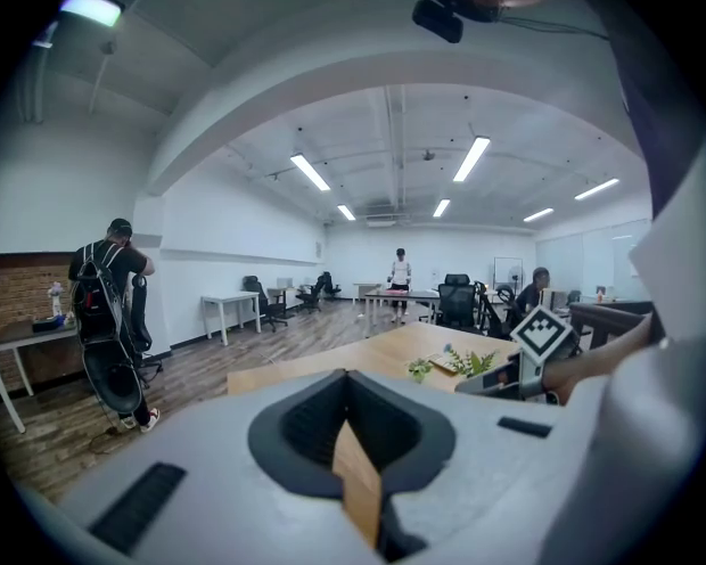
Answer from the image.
How far into the scene is the spot at pixel (386, 363), counting from the camera, in feet? Roughly is fine. Don't use digits.
two feet
For the log: distance between the spot at pixel (386, 363) and the spot at pixel (199, 220), in feet? Roughly is fine. Don't use digits.
eleven feet
The spot at pixel (199, 220) is less than 20 feet from camera, true? True or false?
true
